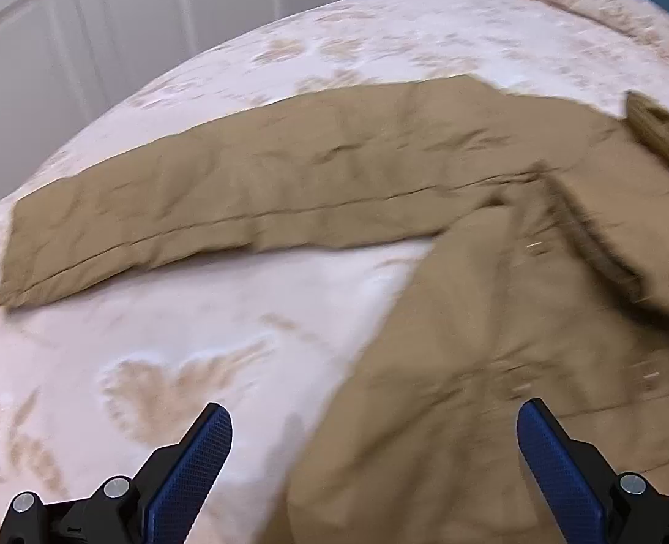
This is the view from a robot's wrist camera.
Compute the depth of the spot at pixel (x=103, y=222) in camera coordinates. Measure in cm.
22.0
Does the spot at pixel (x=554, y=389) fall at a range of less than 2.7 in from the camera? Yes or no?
No.
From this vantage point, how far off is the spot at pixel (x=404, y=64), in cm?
39.5
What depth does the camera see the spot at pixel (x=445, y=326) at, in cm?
16.4
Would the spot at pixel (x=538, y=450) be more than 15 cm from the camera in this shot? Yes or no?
No.
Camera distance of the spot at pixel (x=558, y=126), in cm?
28.1
